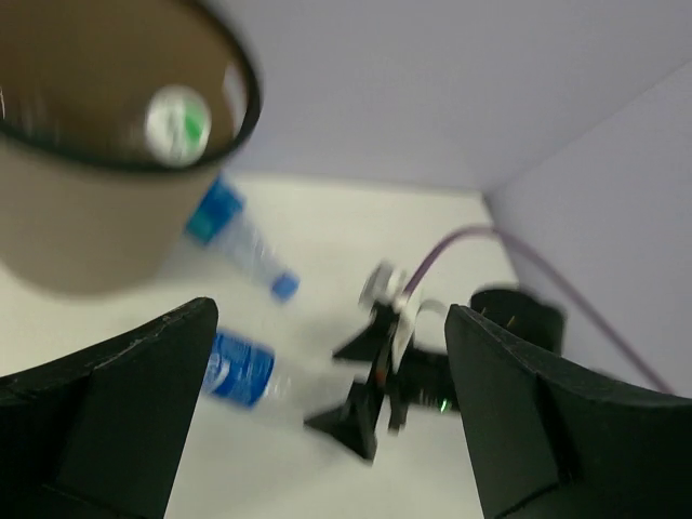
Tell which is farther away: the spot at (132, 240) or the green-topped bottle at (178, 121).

the spot at (132, 240)

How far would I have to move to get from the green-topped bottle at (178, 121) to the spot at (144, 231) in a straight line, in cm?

10.8 cm

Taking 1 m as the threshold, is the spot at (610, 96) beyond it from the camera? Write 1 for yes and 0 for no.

0

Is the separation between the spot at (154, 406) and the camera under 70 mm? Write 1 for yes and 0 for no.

0

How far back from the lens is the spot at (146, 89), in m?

0.354 m

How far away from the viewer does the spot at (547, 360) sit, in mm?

92 mm

